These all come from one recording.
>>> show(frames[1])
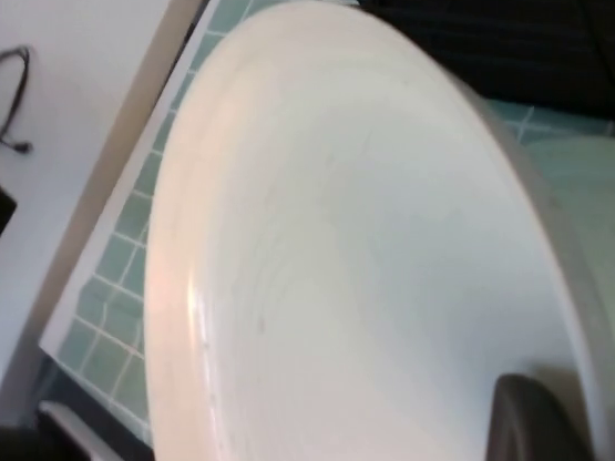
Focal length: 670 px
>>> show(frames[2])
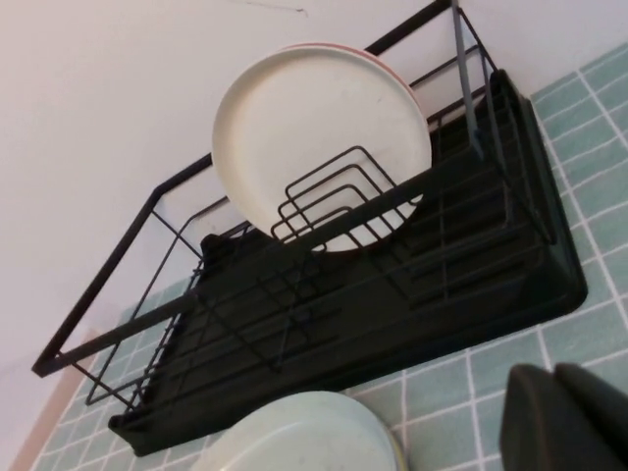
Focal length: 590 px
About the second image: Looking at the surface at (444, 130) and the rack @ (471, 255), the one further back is the surface at (444, 130).
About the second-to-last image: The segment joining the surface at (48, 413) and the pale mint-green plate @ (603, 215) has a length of 0.451 m.
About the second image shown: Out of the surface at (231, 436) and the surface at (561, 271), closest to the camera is the surface at (561, 271).
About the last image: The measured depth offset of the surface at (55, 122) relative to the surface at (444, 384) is 0.313 m.
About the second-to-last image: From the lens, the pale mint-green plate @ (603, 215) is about 0.359 m away.
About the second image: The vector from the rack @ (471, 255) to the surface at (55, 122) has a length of 0.500 m.
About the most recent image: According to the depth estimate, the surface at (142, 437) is 0.528 m from the camera.
